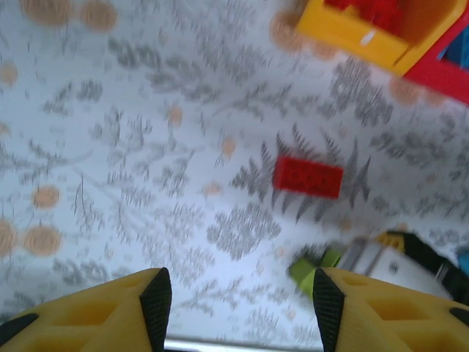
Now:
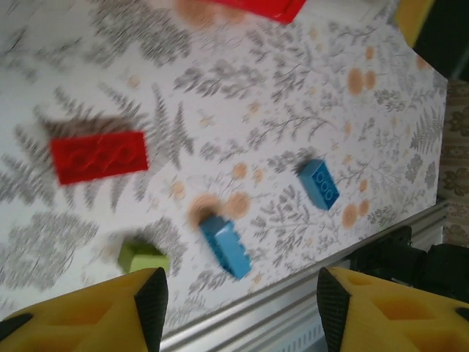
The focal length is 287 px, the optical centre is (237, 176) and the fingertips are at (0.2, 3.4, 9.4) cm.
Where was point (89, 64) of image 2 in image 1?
[319, 113]
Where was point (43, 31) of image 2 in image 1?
[300, 88]
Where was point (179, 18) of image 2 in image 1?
[389, 94]
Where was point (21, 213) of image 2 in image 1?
[243, 199]
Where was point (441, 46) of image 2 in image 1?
out of view
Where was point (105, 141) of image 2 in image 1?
[315, 168]
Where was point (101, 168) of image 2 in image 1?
[305, 186]
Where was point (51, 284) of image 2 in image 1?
[239, 258]
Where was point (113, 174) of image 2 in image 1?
[310, 193]
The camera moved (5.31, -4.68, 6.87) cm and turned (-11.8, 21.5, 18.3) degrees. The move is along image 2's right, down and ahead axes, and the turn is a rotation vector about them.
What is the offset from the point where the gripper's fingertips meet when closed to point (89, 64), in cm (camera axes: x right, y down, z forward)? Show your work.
Same point in image 1: (319, 113)
Lens distortion: small
Corrected for the turn = (319, 113) rotated by (11.8, -21.5, -18.3) degrees = (177, 43)
Parallax in x = 177 − 89 = 88 px
Pixels from centre = 177 − 237 = -60 px
Depth = (focal length × move right − pixels from centre × move ahead) ÷ parallax = (287 × 5.31 − (-60) × 6.87) ÷ 88 = (1523.97 − (-412.2)) ÷ 88 = 1936.17 ÷ 88 = 22.0 cm
Right of the camera ≈ -11.6 cm
Down from the camera ≈ -8.7 cm
Offset = (right, down, depth) − fingertips = (-11.6, -8.7, 22.0) − (0.2, 3.4, 9.4) = (-11.8, -12.1, 12.6) cm
Between the fingers? no
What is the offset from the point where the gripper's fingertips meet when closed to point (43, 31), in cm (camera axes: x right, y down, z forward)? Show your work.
Same point in image 1: (300, 88)
Lens distortion: small
Corrected for the turn = (300, 88) rotated by (11.8, -21.5, -18.3) degrees = (149, 18)
Parallax in x = 149 − 43 = 106 px
Pixels from centre = 149 − 237 = -88 px
Depth = (focal length × move right − pixels from centre × move ahead) ÷ parallax = (287 × 5.31 − (-88) × 6.87) ÷ 106 = (1523.97 − (-604.56)) ÷ 106 = 2128.53 ÷ 106 = 20.1 cm
Right of the camera ≈ -13.8 cm
Down from the camera ≈ -10.4 cm
Offset = (right, down, depth) − fingertips = (-13.8, -10.4, 20.1) − (0.2, 3.4, 9.4) = (-14.0, -13.8, 10.7) cm
Between the fingers? no
